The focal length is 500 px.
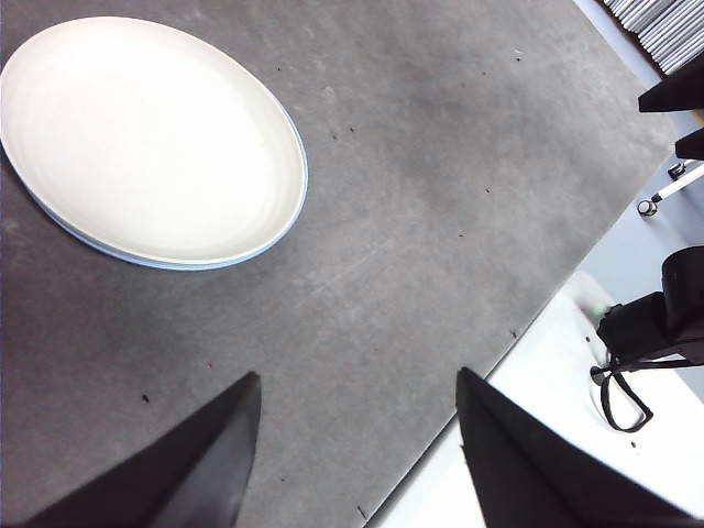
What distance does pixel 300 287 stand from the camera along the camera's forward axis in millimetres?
388

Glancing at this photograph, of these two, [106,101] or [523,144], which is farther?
[523,144]

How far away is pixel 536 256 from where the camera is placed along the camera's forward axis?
0.539m

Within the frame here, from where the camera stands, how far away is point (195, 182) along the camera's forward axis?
0.377m

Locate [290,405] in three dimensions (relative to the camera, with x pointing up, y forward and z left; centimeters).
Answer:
(-9.7, 34.6, 4.8)

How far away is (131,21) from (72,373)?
265 mm

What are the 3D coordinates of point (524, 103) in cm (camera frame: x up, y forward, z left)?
(20.9, 65.3, -21.3)

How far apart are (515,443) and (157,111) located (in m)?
0.382

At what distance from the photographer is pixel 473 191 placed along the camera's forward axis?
533mm

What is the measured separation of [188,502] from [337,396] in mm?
288

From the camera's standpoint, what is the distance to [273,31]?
486mm

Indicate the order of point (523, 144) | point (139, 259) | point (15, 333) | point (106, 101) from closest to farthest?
point (15, 333) < point (139, 259) < point (106, 101) < point (523, 144)

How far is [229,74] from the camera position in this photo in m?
0.427

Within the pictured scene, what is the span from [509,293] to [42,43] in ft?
1.425

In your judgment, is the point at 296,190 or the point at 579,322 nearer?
the point at 296,190

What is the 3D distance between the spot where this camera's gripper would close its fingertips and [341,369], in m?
0.258

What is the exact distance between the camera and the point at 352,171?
0.463 m

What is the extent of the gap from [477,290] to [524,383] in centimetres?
9.3

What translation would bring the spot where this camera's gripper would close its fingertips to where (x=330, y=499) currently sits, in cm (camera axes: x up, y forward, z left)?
(-12.6, 20.9, 2.1)

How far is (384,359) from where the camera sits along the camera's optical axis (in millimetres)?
396

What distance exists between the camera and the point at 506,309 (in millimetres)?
484

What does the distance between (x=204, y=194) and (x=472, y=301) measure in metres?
0.256

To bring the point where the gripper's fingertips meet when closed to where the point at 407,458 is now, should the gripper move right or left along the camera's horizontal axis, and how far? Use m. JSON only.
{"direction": "right", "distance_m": 0.034}

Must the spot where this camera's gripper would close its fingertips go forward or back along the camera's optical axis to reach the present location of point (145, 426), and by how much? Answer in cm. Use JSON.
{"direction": "forward", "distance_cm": 17.6}

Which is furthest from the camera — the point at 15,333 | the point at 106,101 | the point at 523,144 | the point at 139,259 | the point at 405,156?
the point at 523,144

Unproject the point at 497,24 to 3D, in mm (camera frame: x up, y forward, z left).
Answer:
(336, 703, -192)

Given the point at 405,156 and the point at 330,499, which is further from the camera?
the point at 405,156
